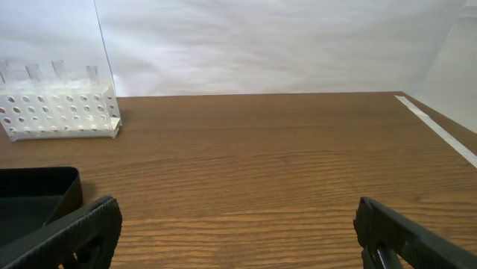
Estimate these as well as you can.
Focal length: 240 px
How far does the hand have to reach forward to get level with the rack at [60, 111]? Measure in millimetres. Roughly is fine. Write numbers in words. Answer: two hundred eighty-two millimetres
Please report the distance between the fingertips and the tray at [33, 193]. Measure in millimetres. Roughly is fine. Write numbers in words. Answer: three hundred fifty-one millimetres
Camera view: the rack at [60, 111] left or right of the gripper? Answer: left
